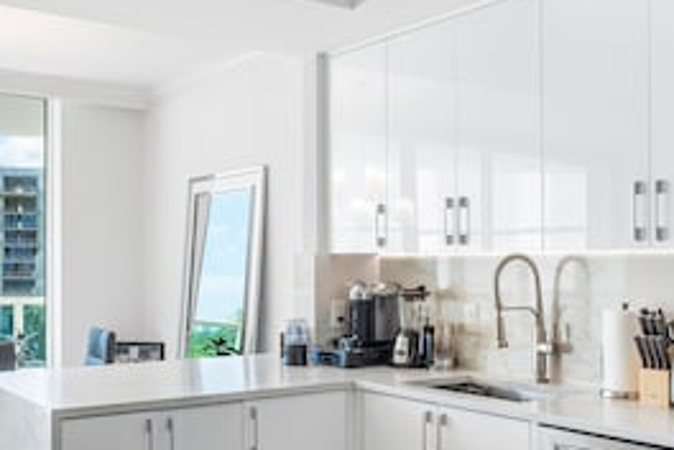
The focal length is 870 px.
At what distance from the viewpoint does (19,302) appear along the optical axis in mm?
6517

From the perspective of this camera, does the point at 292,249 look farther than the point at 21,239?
No

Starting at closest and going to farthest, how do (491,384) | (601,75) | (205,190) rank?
(601,75), (491,384), (205,190)

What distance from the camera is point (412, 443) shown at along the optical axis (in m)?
3.19

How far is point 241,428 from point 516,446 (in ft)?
3.40

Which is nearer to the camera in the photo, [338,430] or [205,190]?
[338,430]

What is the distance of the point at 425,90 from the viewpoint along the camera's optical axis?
374cm

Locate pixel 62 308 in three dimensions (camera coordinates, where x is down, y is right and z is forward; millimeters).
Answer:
(614, -1997, 6390)

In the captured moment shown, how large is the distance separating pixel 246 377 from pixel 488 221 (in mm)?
1181

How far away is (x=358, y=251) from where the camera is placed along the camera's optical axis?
4.11 metres

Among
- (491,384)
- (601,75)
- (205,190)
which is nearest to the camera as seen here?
(601,75)

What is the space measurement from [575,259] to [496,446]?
0.96m

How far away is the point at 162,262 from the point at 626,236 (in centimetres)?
433

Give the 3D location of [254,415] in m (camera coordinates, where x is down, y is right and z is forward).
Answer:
(0.72, -0.31, 3.24)

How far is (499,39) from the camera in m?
3.37

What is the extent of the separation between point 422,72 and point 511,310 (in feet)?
3.57

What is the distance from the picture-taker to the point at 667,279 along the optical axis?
3.09m

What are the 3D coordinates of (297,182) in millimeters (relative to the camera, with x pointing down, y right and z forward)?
(-232, -219, 4951)

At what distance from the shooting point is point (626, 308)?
315cm

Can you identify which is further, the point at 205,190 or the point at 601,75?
the point at 205,190

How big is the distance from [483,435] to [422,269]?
144cm

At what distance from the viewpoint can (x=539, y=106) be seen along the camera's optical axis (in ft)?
10.4

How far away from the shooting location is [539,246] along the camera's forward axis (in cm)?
318
